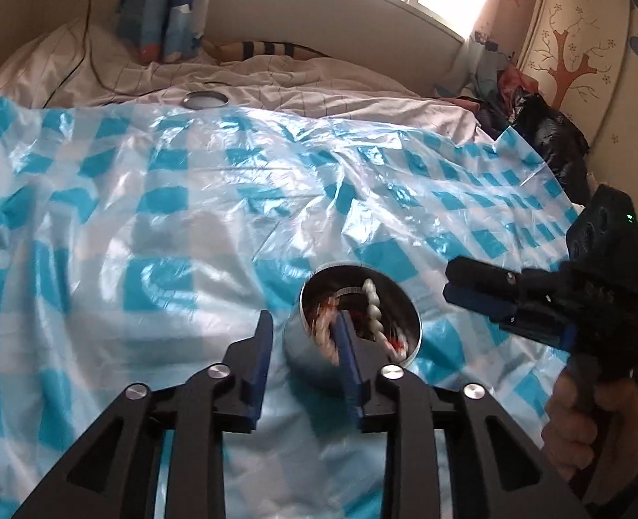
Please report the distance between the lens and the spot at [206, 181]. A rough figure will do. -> 12in
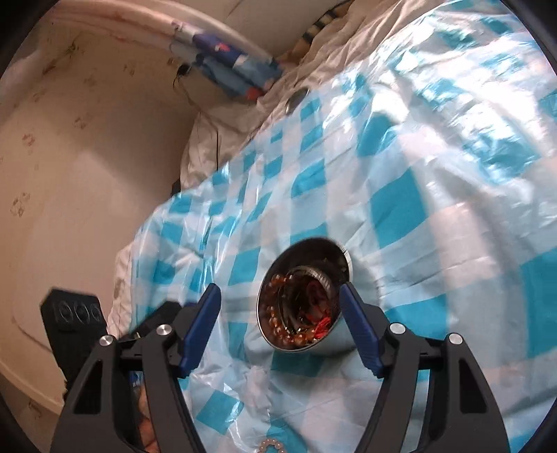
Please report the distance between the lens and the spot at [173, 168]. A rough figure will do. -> 36in
